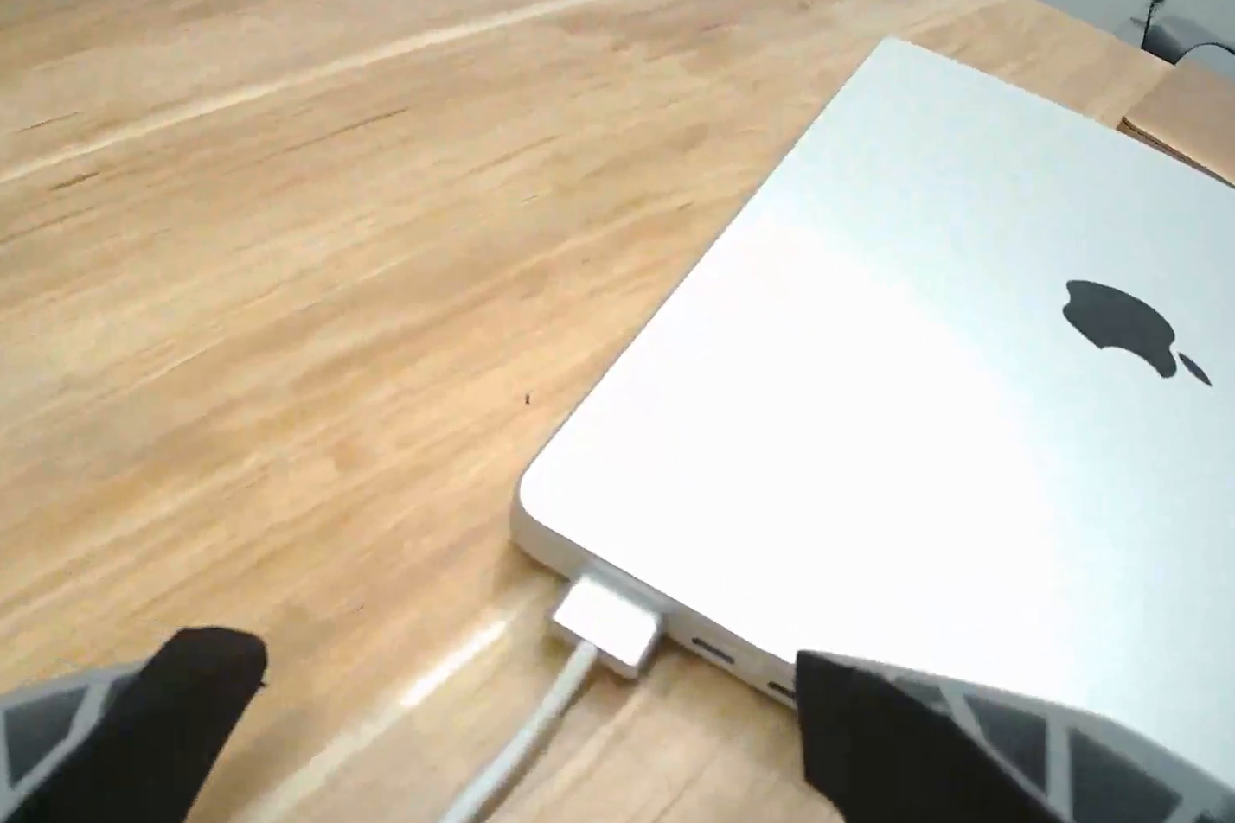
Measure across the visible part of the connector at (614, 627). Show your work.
Real span ~ 1.8 cm
Edges: (565, 596), (652, 651)
Span in the image = sqrt((652 - 565)**2 + (651 - 596)**2) = 103 px
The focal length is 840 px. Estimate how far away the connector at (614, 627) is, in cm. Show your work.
Distance = focal length * real span / span in the image = 840 * 1.8 / 103 = 14.7 cm
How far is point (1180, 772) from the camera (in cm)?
6.5
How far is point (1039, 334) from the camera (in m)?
0.212
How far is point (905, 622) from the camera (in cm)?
14.7
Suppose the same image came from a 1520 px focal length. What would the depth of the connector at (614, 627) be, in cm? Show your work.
Distance = focal length * real span / span in the image = 1520 * 1.8 / 103 = 26.6 cm
